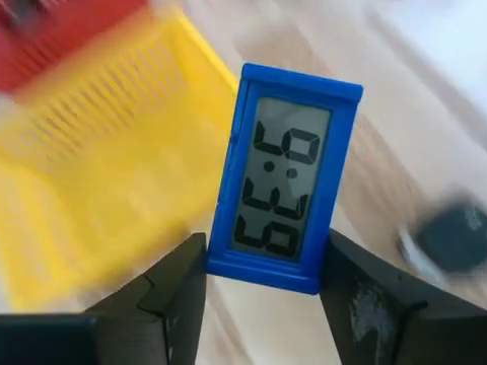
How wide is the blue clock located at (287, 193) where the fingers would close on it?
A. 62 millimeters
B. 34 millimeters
B

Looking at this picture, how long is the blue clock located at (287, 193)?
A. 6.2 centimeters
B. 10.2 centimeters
A

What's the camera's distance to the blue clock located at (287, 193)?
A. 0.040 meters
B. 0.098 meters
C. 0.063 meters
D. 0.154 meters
B

